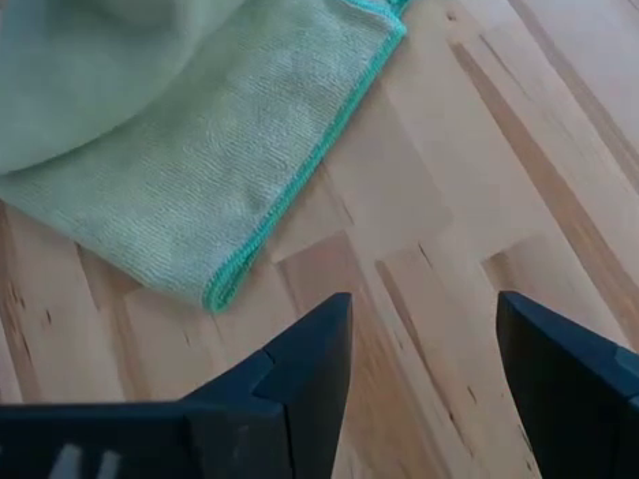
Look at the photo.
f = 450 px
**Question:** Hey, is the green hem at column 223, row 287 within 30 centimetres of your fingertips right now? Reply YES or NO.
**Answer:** YES

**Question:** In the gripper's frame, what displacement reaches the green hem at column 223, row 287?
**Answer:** left: 8.8 centimetres; down: 4.2 centimetres; forward: 9.4 centimetres

